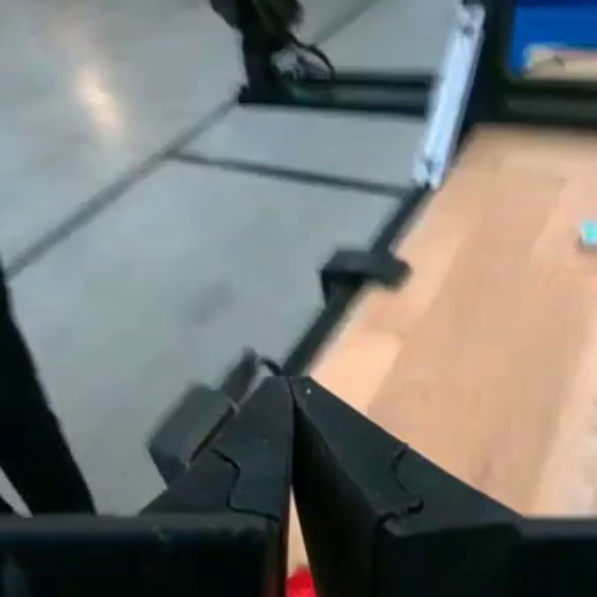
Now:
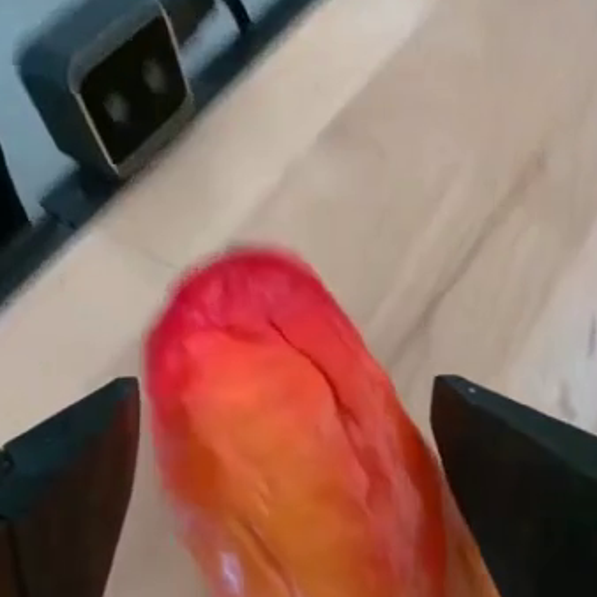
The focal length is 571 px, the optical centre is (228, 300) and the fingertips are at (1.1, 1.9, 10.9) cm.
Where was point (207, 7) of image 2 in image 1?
[252, 375]
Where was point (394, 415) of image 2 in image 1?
out of view
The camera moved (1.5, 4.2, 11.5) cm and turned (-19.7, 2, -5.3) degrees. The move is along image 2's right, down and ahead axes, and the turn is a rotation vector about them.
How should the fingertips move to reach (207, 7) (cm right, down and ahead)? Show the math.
Match in image 1: (252, 375)
Lens distortion: small
Without the rotation = (252, 375) rotated by (19.7, -2, 5.3) degrees = (234, 178)
Shift in y = 178 - 7 = 171 px
Pixels from centre = 178 - 300 = -122 px
Depth = (focal length * move down - pixels from centre * move ahead) / shift = (571 * 4.2 - (-122) * 11.5) / 171 = (2398.2 - (-1403)) / 171 = 3801.2 / 171 = 22.2 cm
Right of the camera = (x - centre x) * depth / focal length = (207 - 228) * 22.2 / 571 = -0.8 cm
Down from the camera = (y - centre y) * depth / focal length = (7 - 300) * 22.2 / 571 = -11.4 cm
From the fingertips = (right, down, depth) - fingertips = (-0.8, -11.4, 22.2) - (1.1, 1.9, 10.9) = (-1.9, -13.3, 11.3) cm
If I closed now, would that point be between the fingertips? no
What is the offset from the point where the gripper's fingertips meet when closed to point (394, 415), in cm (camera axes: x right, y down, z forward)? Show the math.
Match in image 1: out of view, so can't triangulate
Depth: about 10.5 cm
Right of the camera = (x - centre x) * depth / focal length = (394 - 228) * 10.5 / 571 = 3.1 cm
Down from the camera = (y - centre y) * depth / focal length = (415 - 300) * 10.5 / 571 = 2.1 cm
From the fingertips = (right, down, depth) - fingertips = (3.1, 2.1, 10.5) - (1.1, 1.9, 10.9) = (2.0, 0.2, -0.4) cm
If I closed now, would that point be between the fingertips? maybe
